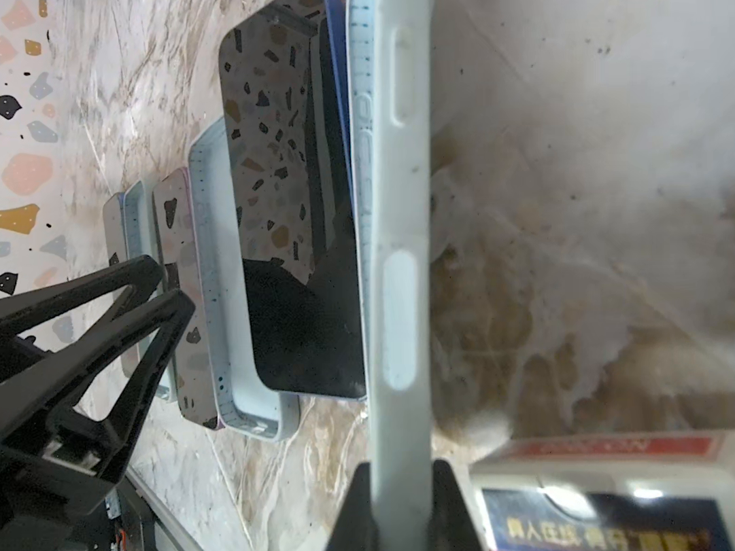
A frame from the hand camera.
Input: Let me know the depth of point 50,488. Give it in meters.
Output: approximately 0.192 meters
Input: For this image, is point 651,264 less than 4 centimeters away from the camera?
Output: no
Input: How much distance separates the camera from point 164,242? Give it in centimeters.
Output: approximately 32.0 centimeters
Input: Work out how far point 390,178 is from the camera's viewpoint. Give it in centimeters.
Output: approximately 8.0 centimeters
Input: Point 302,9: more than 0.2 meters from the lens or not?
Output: no
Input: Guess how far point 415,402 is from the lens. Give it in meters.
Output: approximately 0.080 meters
